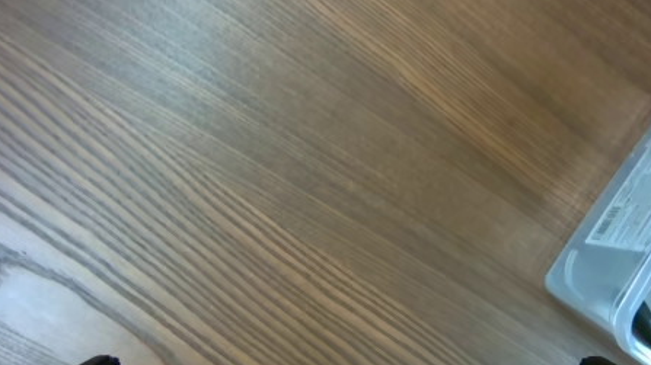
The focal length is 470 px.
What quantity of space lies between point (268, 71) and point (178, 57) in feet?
0.183

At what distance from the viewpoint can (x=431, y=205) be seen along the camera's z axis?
314 millimetres

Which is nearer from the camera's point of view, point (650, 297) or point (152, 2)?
point (152, 2)

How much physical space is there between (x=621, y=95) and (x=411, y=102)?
0.489ft

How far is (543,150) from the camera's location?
317mm

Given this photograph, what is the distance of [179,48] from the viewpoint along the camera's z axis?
0.303 meters

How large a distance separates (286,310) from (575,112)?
0.783 feet

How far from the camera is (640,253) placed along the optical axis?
233mm

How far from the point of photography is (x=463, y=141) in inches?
12.36

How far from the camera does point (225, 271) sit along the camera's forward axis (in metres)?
0.308

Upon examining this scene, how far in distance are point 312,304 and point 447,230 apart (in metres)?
0.104

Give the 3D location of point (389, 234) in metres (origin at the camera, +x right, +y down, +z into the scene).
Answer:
(0.043, 0.035, 0.313)

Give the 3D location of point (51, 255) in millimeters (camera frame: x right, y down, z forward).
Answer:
(-171, 46, 302)

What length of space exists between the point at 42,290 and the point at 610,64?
404 mm

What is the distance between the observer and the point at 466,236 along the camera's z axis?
316 millimetres

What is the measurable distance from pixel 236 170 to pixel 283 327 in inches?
4.25

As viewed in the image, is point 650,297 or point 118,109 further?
point 650,297

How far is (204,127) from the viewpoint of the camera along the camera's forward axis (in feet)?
1.001

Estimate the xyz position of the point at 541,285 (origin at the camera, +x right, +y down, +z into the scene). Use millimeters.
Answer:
(152, 73, 319)

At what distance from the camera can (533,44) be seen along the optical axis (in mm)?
315
